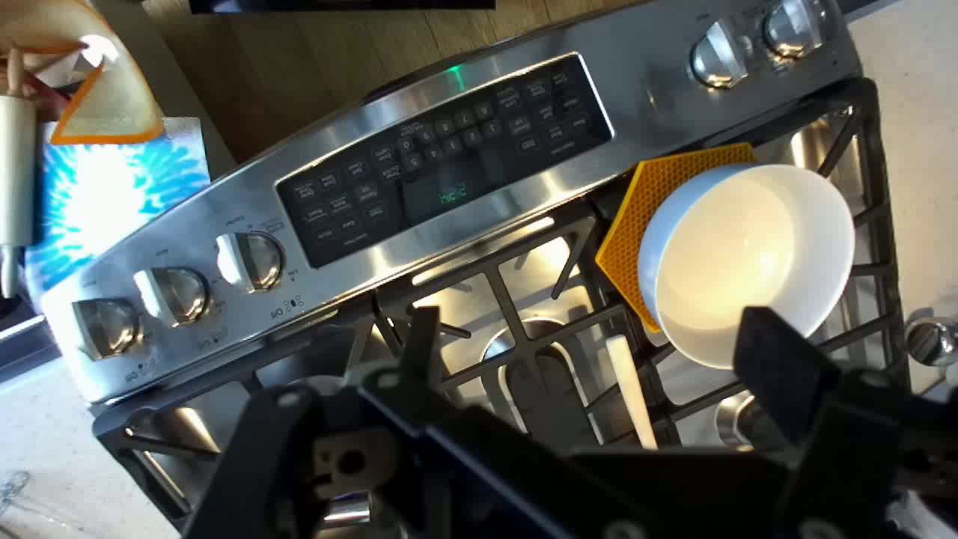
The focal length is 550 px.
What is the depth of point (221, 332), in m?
0.493
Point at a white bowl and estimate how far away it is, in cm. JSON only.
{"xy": [749, 254], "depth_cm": 53.8}
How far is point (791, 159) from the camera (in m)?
0.531
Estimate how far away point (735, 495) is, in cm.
8.7
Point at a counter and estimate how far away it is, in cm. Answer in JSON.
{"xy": [917, 149], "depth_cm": 55.4}
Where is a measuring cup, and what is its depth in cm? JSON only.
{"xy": [931, 341], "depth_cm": 62.9}
